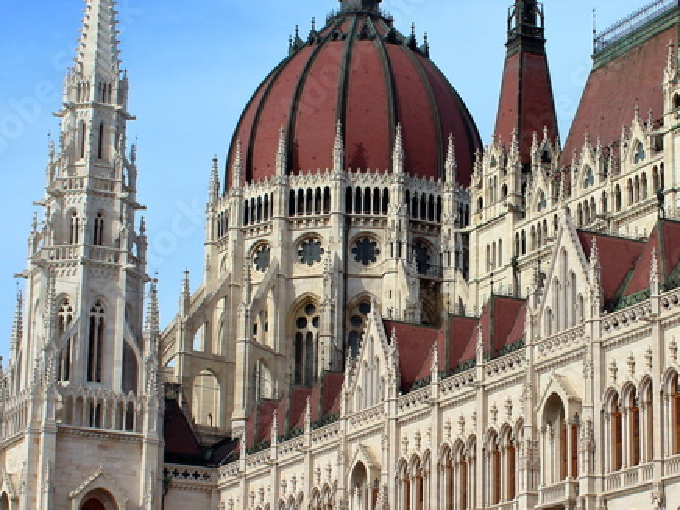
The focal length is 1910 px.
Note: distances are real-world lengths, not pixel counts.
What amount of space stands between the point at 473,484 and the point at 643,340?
10.5 meters

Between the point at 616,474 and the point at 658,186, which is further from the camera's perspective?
the point at 658,186

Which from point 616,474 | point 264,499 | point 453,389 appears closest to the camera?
point 616,474

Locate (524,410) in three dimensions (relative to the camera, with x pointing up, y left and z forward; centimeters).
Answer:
(-504, -597, 6157)

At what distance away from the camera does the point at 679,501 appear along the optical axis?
2111 inches

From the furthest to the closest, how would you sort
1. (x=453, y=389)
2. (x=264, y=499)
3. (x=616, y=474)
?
(x=264, y=499) > (x=453, y=389) > (x=616, y=474)

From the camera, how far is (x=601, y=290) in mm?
59433

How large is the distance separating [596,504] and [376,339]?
17673 mm

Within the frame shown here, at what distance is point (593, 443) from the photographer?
5804 cm

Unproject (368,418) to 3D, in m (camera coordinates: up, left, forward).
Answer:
(-6.25, -1.10, 72.92)

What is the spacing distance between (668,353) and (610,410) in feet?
11.4

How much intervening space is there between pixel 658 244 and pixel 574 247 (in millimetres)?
3700

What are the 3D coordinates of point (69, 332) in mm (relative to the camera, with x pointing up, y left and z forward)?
(-3271, 11265, 80627)

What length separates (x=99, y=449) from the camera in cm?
8031

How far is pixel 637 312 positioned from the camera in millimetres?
57251

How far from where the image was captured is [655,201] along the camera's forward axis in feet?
232

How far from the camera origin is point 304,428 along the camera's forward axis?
77057mm

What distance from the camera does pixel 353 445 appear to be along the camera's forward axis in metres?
73.2

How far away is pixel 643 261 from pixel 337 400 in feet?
73.8

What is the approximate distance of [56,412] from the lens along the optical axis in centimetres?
7942

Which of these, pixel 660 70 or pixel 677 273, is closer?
pixel 677 273

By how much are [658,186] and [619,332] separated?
46.9ft

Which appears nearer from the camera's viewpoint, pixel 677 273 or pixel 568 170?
pixel 677 273
